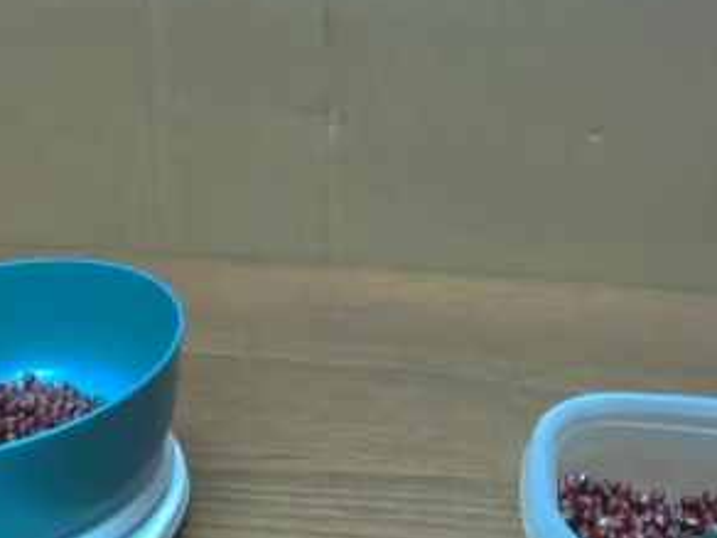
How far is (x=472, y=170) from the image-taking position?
0.607 meters

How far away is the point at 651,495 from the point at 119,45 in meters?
0.497

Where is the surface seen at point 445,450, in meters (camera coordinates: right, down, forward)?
(0.045, 0.097, 0.427)

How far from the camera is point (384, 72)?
591 mm

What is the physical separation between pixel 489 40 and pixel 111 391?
0.357 meters

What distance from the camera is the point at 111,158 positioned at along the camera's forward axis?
2.155 ft

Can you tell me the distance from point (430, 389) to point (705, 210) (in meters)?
0.255

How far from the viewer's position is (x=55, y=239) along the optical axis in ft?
2.287

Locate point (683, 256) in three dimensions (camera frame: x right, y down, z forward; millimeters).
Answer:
(235, -8, 604)

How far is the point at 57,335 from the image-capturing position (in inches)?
15.62

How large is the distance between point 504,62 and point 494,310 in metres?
0.175

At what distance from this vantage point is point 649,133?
0.575 meters

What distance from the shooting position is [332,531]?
36.7cm

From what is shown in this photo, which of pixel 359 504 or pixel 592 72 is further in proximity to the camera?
pixel 592 72

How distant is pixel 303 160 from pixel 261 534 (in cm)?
33.6

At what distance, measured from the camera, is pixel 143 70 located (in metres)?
0.623

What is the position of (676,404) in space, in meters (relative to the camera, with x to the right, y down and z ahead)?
(0.130, 0.056, 0.340)

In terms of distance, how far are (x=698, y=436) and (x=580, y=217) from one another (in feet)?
0.945

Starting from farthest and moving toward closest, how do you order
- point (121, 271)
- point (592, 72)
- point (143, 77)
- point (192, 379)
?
point (143, 77) → point (592, 72) → point (192, 379) → point (121, 271)

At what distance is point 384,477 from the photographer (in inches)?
15.92

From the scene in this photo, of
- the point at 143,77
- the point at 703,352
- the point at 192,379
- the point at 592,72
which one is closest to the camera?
the point at 192,379

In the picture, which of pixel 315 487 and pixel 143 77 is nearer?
pixel 315 487
